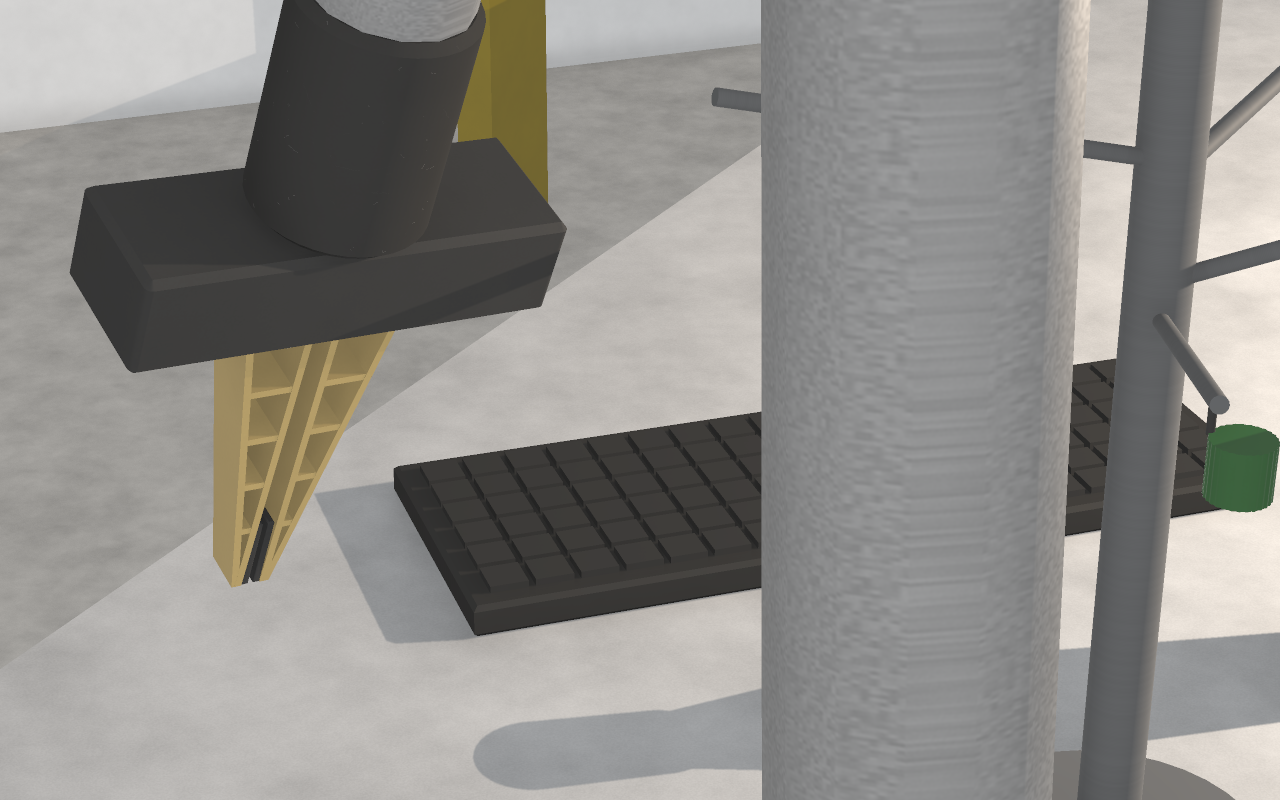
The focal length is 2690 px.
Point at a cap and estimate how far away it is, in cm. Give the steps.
Position in the image: (1240, 468)
Endpoints: (1235, 510), (1245, 425)
Size in the image = √((1245 - 1235)² + (510 - 425)²) = 86 px
Real size ≈ 2.4 cm
Depth = focal length × real size / size in the image = 2690 × 2.4 / 86 = 75.1 cm
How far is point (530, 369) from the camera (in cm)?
129.1
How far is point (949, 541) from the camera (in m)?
0.42
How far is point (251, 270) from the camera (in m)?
0.77
